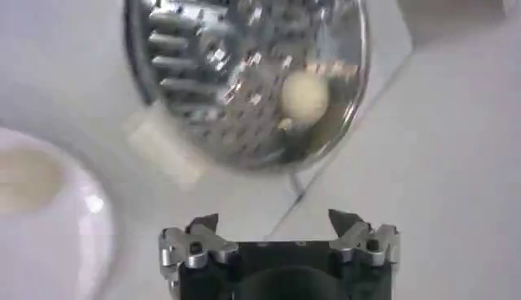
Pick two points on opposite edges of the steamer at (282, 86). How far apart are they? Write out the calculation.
True size ~ 28.0 cm
Endpoints: (137, 86), (365, 86)
Size in pixels = 365 - 137 = 228 px
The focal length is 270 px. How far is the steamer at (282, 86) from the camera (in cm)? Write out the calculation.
Distance = focal length * true size / size in pixels = 270 * 28.0 / 228 = 33.2 cm
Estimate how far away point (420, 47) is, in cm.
74.9
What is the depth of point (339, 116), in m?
0.356
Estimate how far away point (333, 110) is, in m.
0.371
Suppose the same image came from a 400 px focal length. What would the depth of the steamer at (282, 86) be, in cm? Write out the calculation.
Distance = focal length * true size / size in pixels = 400 * 28.0 / 228 = 49.1 cm
